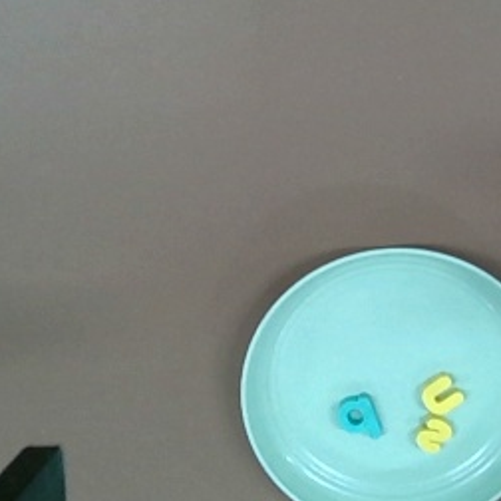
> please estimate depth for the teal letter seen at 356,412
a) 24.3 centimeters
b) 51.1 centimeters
b)
